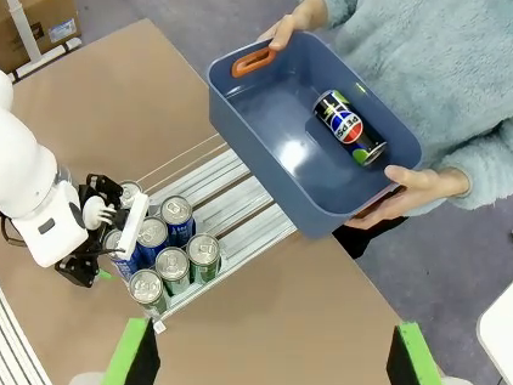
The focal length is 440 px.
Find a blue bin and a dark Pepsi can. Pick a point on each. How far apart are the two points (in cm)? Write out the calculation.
Blue bin: pixel (261, 114), depth ≈ 70.9 cm
Dark Pepsi can: pixel (365, 145), depth ≈ 67.2 cm
Offset across the image ≈ 17.1 cm
Depth offset = 70.9 − 67.2 = 3.7 cm
Straight-line distance = √(offset across the image² + depth offset²) = √(17.1² + 3.7²) = 17.5 cm
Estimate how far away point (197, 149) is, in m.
0.886
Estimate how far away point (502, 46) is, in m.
0.510
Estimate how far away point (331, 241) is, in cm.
84.1
